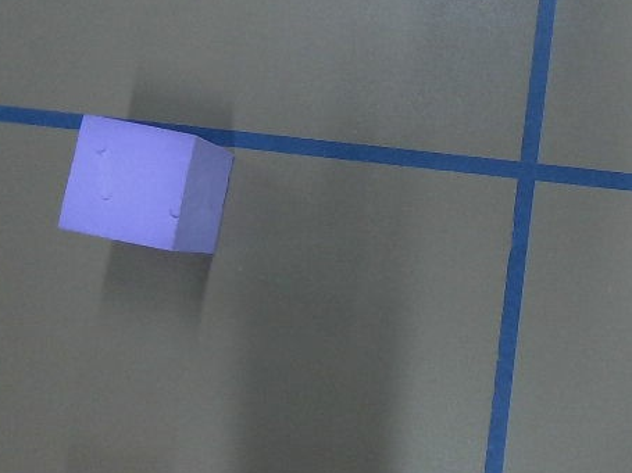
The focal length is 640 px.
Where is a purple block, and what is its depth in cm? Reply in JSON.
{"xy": [146, 185], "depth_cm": 32.6}
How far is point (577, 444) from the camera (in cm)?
36.4
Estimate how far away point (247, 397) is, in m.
0.375
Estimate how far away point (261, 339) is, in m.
0.377
